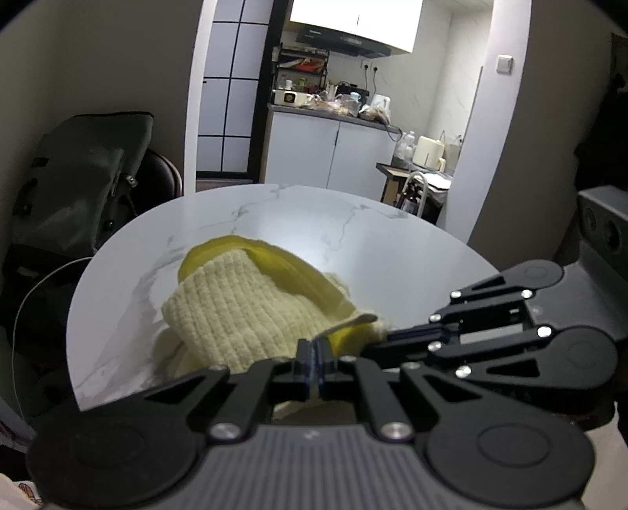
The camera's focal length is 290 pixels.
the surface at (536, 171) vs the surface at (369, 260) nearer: The surface at (369, 260)
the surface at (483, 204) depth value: 1057mm
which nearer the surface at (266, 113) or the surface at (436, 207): The surface at (436, 207)
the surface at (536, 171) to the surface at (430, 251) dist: 1159mm
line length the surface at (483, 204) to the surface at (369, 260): 1011mm
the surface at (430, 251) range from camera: 418mm
